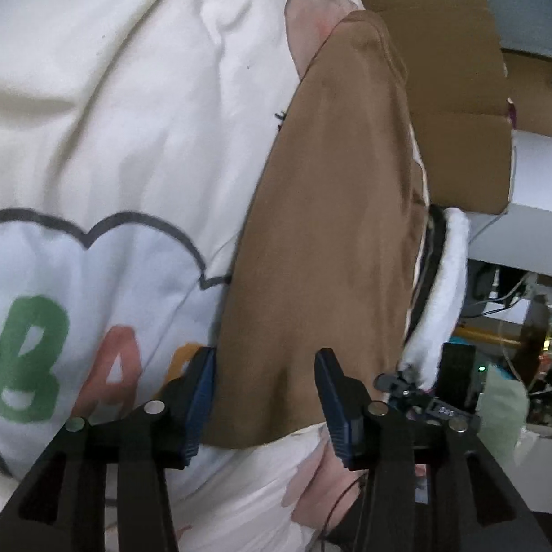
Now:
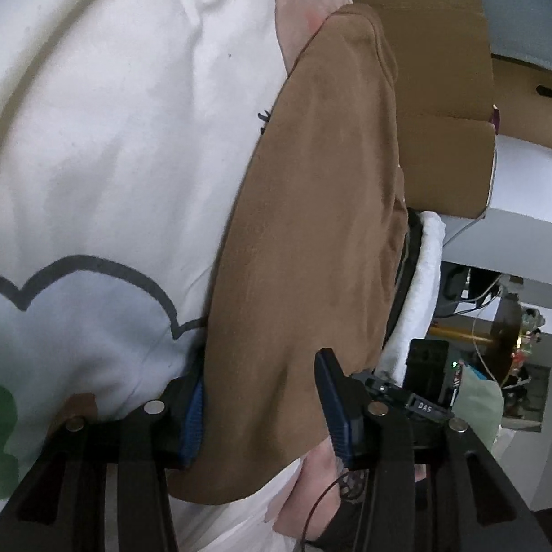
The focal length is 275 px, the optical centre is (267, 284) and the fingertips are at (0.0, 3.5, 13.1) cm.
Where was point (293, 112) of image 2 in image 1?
[306, 112]
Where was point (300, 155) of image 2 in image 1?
[315, 147]
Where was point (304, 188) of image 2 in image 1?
[320, 175]
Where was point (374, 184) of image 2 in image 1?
[390, 178]
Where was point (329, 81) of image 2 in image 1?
[338, 84]
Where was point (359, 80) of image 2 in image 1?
[368, 82]
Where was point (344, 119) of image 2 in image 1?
[354, 118]
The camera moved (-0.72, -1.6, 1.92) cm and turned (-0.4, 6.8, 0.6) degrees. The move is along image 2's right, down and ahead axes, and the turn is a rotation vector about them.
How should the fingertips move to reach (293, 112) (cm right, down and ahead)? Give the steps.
Match in image 1: (306, 112)
Lens distortion: too large to triangulate
Estimated depth ≈ 11.8 cm
Right of the camera ≈ 1.3 cm
Down from the camera ≈ -8.7 cm
From the fingertips = (right, down, depth) − fingertips = (1.3, -8.7, 11.8) − (0.0, 3.5, 13.1) = (1.3, -12.2, -1.3) cm
Between the fingers? no
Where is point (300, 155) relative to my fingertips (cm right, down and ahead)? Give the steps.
Match in image 1: (315, 147)
Lens distortion: too large to triangulate
Estimated depth ≈ 12.6 cm
Right of the camera ≈ 1.6 cm
Down from the camera ≈ -6.5 cm
From the fingertips = (right, down, depth) − fingertips = (1.6, -6.5, 12.6) − (0.0, 3.5, 13.1) = (1.6, -10.0, -0.5) cm
Between the fingers? no
